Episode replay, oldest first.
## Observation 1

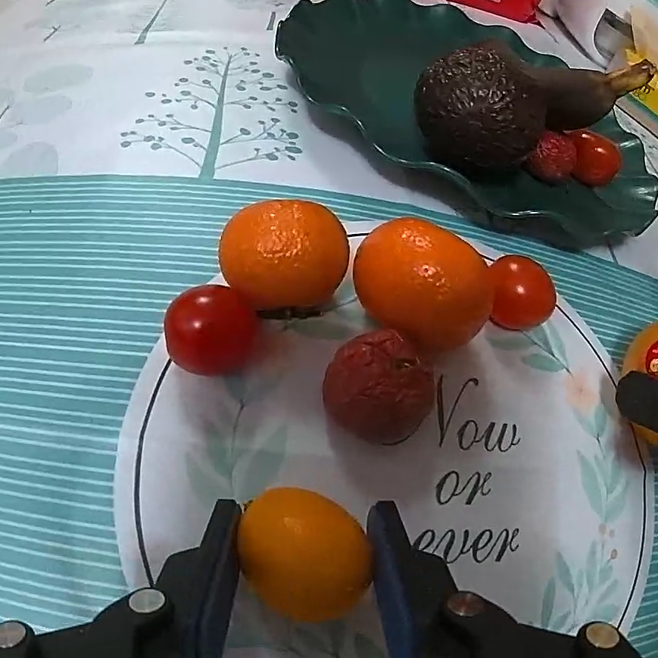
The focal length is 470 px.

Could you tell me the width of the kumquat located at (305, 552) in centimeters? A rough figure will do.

I'd estimate 3 centimeters.

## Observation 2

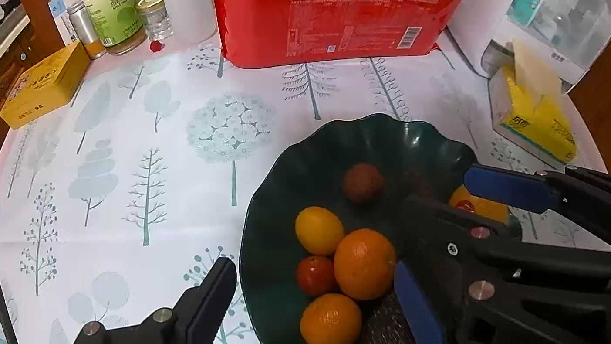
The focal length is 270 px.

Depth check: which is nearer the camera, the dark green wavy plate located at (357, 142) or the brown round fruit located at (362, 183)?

The brown round fruit.

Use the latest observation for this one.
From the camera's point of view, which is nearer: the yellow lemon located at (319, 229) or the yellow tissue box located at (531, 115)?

The yellow lemon, it seems.

